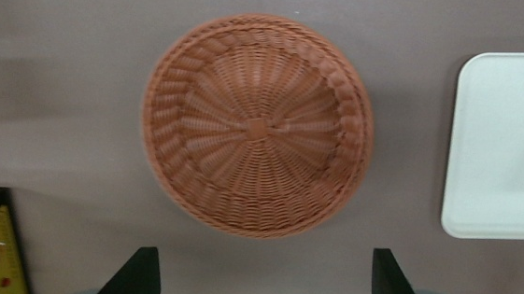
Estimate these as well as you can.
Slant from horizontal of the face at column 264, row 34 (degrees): 62 degrees
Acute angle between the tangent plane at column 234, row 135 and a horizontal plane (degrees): 3 degrees
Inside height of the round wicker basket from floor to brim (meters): 0.048 m
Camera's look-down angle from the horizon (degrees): 70 degrees
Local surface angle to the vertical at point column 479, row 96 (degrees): 90 degrees
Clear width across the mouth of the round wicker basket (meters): 0.272 m
